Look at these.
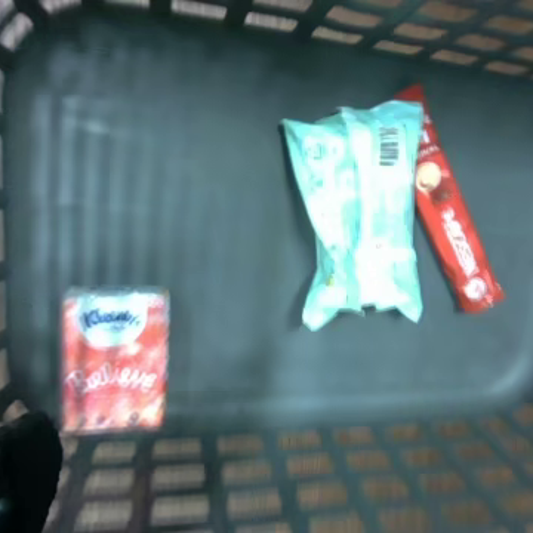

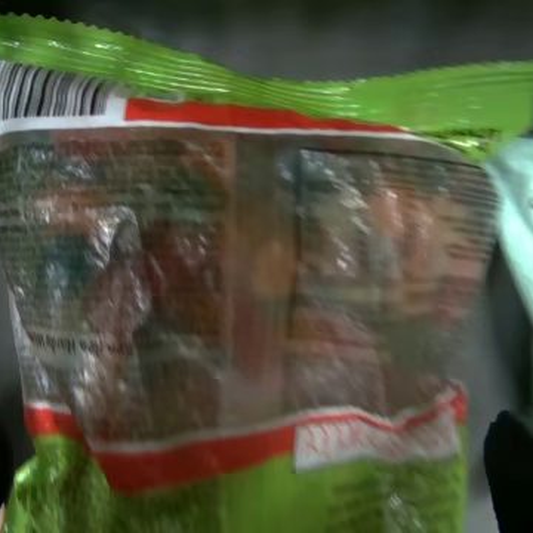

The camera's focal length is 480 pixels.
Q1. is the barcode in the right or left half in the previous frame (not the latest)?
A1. right

